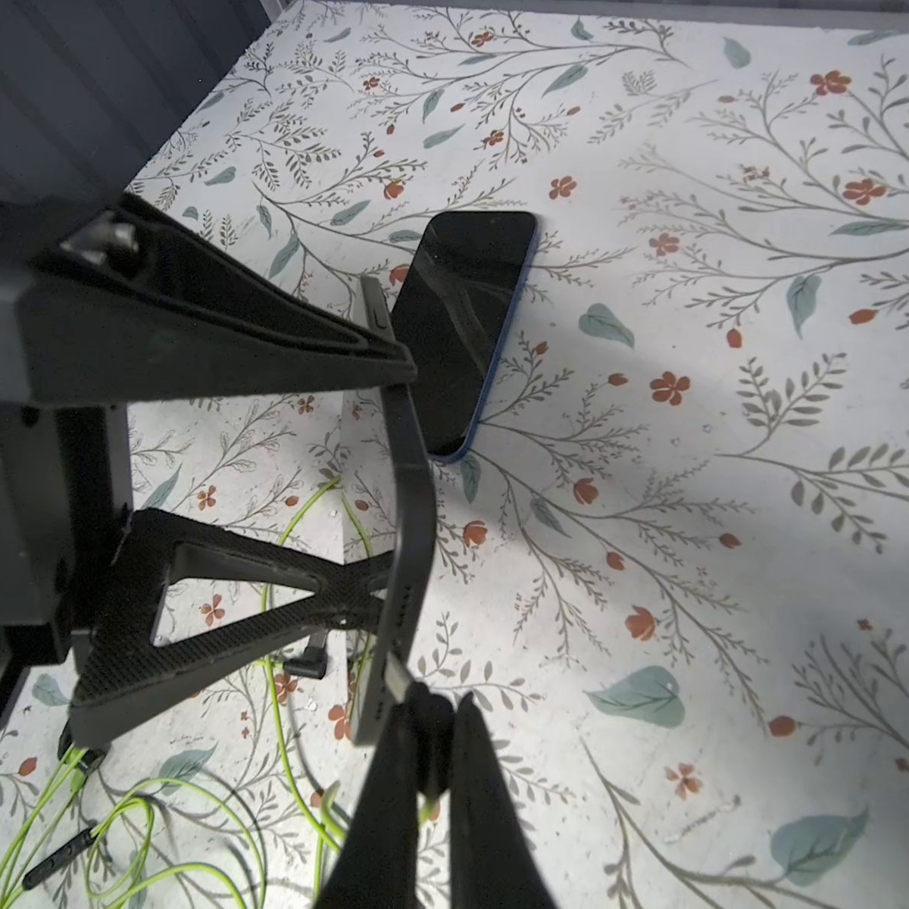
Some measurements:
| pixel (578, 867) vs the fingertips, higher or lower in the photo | lower |
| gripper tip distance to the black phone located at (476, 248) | 25 centimeters |
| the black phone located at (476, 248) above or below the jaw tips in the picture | above |
